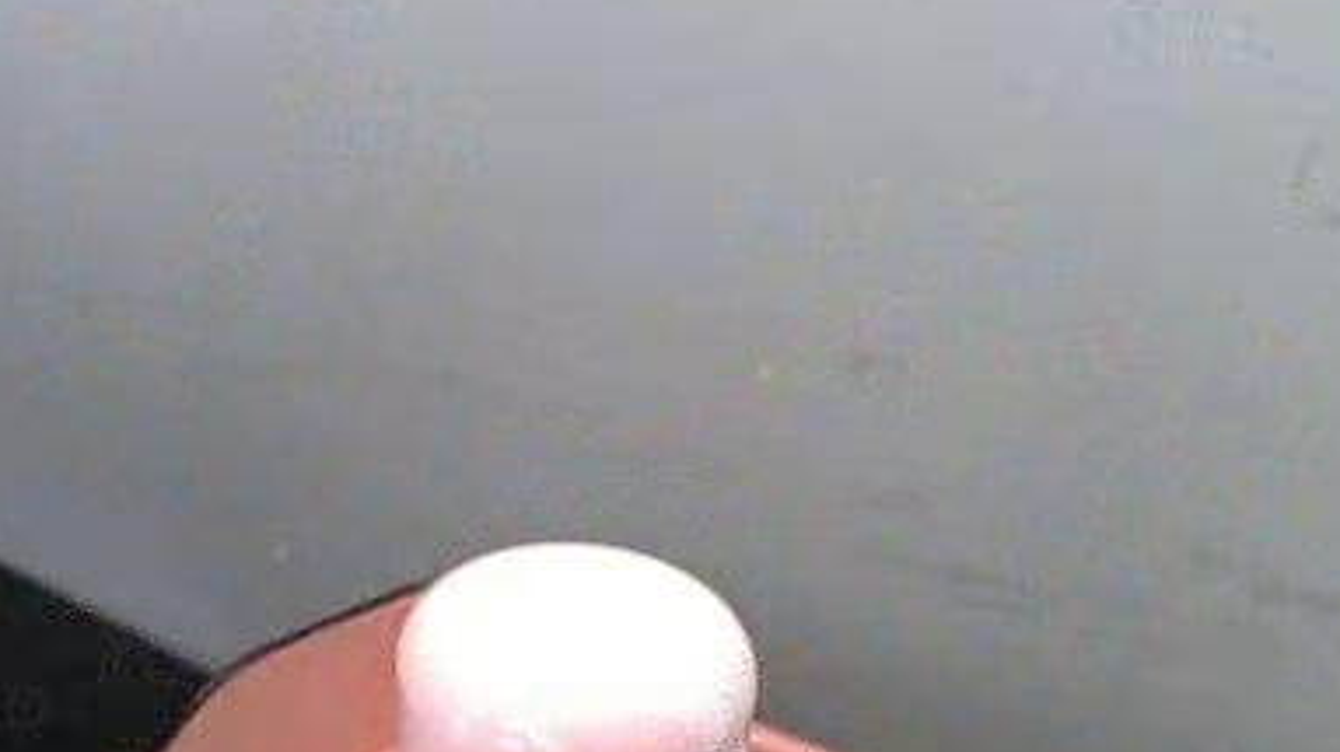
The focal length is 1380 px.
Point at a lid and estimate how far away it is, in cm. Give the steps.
Location: (572, 676)
Edges: (401, 737), (744, 745)
Size in the image = √((744 - 401)² + (745 - 737)²) = 343 px
Actual size ≈ 3.1 cm
Distance = focal length × actual size / size in the image = 1380 × 3.1 / 343 = 12.5 cm
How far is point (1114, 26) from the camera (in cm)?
34.5
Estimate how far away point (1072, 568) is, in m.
0.393
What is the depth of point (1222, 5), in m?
0.328
